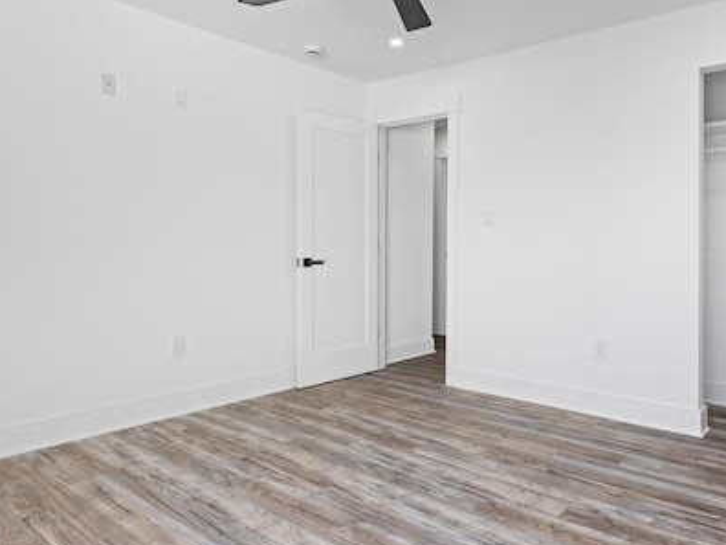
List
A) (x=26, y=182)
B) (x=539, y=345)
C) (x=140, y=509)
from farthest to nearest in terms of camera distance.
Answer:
(x=539, y=345) > (x=26, y=182) > (x=140, y=509)

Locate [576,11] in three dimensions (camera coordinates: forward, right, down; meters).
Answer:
(3.30, 1.30, -1.59)

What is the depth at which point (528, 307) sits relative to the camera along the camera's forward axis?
158 inches

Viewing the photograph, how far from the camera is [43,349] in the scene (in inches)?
136

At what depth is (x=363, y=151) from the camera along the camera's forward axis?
16.1 feet

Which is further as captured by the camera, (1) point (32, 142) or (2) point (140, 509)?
(1) point (32, 142)

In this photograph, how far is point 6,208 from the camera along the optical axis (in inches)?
130

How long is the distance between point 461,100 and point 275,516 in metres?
3.22

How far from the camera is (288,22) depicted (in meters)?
3.77

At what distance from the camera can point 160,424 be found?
3803mm

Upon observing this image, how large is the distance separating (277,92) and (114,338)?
6.81 feet

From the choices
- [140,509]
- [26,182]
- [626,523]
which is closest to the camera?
[626,523]

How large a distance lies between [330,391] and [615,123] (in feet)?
9.19

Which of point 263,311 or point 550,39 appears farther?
point 263,311

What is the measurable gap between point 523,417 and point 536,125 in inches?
79.6

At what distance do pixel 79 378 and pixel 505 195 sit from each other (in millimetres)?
2950

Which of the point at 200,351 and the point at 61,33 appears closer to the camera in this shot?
the point at 61,33

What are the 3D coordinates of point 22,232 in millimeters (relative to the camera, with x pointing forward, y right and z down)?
(3366, -1773, -221)

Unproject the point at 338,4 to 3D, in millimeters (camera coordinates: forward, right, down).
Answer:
(3419, -132, -1587)

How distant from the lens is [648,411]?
11.1 ft

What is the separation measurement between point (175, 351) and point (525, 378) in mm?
2393

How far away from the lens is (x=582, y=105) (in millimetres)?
3674

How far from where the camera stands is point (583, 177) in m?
3.68
